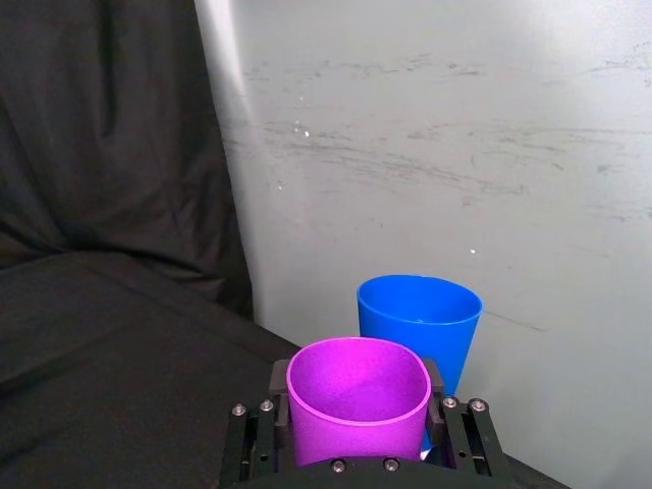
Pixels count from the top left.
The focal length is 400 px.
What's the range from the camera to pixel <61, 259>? About 693 mm
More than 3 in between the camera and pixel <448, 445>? Yes
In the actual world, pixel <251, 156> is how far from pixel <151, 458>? About 630 mm
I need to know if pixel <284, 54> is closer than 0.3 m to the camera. No
